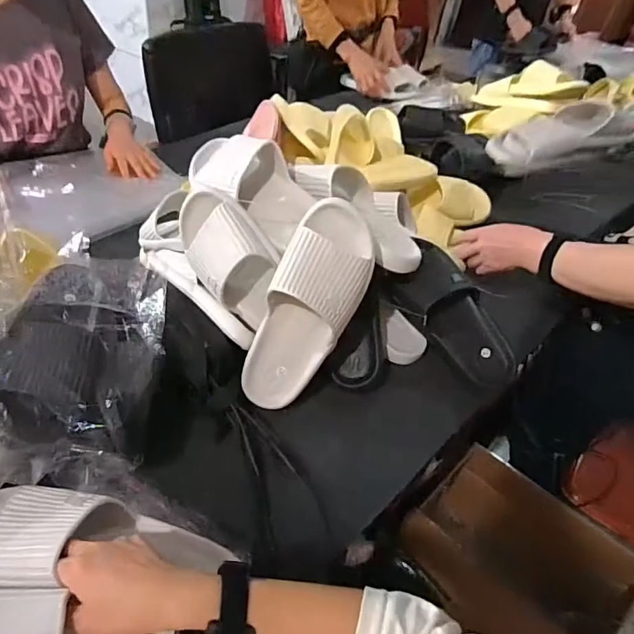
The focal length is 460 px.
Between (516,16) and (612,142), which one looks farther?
(516,16)

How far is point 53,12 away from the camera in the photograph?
3.275 feet

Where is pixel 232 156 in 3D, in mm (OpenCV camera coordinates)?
(-121, -216, 652)

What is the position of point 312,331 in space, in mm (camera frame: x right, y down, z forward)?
(-9, 23, 603)

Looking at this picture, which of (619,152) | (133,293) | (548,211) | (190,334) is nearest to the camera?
(133,293)

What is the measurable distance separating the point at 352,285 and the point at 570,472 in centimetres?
73.8

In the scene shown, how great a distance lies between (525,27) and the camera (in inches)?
95.90

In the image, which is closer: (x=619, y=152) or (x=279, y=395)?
(x=279, y=395)

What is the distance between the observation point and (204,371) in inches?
23.53

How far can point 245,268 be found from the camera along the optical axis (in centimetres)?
64.0

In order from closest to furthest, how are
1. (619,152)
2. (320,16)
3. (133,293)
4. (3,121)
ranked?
(133,293) < (3,121) < (619,152) < (320,16)

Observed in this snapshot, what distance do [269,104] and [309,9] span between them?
757 mm

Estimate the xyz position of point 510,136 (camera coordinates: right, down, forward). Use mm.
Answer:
(365, -343, 997)

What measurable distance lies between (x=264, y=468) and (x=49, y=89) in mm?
1001

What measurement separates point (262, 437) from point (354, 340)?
20.2 centimetres

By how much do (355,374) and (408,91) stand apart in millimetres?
1285

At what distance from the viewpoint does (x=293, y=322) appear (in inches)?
23.92

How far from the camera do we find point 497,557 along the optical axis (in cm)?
121.4

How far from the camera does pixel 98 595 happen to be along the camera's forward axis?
0.995 ft

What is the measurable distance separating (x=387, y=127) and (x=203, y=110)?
753 millimetres

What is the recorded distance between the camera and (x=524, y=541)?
1.172 m

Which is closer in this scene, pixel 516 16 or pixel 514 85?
pixel 514 85

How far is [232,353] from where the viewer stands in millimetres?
615
